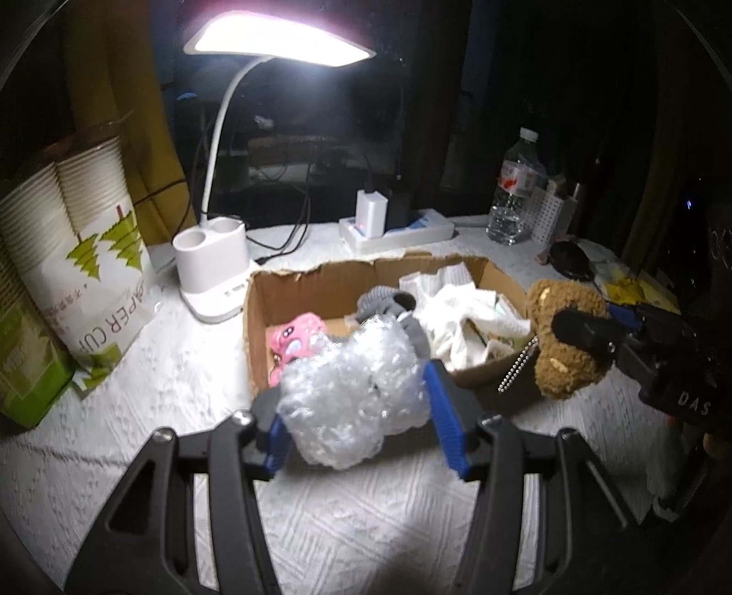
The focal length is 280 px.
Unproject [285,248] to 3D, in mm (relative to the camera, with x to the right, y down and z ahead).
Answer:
(-114, -67, 394)

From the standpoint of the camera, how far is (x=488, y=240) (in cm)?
49.2

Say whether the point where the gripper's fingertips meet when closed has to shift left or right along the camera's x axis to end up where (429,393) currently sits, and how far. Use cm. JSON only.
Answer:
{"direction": "right", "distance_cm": 2.8}

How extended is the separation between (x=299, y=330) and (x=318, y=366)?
0.14 metres

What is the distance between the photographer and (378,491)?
17.1 cm

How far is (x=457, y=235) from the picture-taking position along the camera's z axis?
48.9cm

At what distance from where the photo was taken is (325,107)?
0.34m

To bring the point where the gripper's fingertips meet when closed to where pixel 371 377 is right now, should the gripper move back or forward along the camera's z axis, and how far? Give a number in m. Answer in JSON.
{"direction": "back", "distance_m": 0.023}

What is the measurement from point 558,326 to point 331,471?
18.3 centimetres

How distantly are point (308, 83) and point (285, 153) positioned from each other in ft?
0.37

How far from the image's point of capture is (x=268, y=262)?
1.212 ft

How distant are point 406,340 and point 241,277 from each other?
26.3cm

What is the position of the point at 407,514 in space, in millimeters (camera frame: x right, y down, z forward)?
(32, 161, 157)

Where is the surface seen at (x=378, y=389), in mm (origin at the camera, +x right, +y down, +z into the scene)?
(6, 37, 106)

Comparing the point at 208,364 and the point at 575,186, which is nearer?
the point at 208,364

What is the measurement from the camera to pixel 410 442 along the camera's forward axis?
204 mm

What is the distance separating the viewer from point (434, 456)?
0.20m

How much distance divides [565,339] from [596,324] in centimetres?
2.1

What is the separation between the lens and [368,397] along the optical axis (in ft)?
0.34

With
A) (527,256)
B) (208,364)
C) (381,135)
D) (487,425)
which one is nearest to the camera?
(487,425)

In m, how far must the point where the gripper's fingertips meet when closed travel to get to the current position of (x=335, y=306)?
0.16

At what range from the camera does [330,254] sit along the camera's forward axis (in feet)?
1.31

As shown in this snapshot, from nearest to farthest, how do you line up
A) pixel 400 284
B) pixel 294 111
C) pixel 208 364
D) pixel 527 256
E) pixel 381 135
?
pixel 208 364 < pixel 400 284 < pixel 294 111 < pixel 381 135 < pixel 527 256

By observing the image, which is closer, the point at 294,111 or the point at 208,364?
the point at 208,364

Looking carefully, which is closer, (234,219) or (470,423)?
(470,423)

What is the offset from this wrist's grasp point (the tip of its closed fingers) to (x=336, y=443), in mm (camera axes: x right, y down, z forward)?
(-9, 14, -48)

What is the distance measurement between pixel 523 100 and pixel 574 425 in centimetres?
68.9
